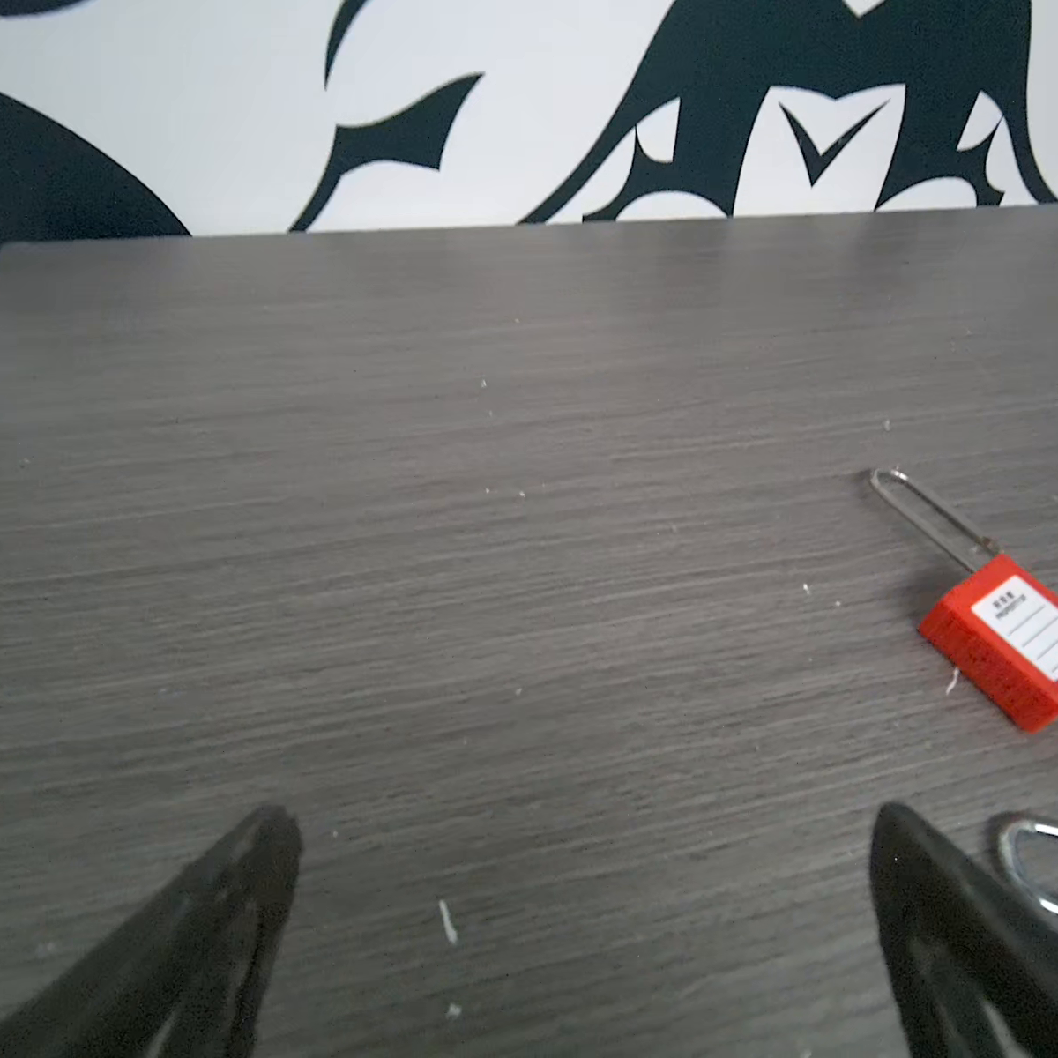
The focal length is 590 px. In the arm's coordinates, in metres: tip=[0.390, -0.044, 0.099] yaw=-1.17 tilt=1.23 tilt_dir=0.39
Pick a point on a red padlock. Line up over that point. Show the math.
Red padlock: at (1031, 651)
Where the gripper would land: (558, 954)
Offset right in the picture: about 0.156 m
Offset up in the picture: about 0.074 m
Picture right, in the arm's axes = (cos(yaw), sin(yaw)) = (cos(-1.17), sin(-1.17)) = (0.390, -0.921)
Picture up, in the arm's axes = (-sin(yaw), cos(yaw)) = (0.921, 0.390)
Move = offset right * picture right + offset up * picture up = 0.156 * (0.390, -0.921) + 0.074 * (0.921, 0.390) = (0.129, -0.115) m
New position = tip + move = (0.390, -0.044) + (0.129, -0.115) = (0.519, -0.159) m
Distance to move = sqrt(0.129^2 + (-0.115)^2) = 0.173 m
Lined up already (within 0.02 m)? 0.173 >= 0.02, so no
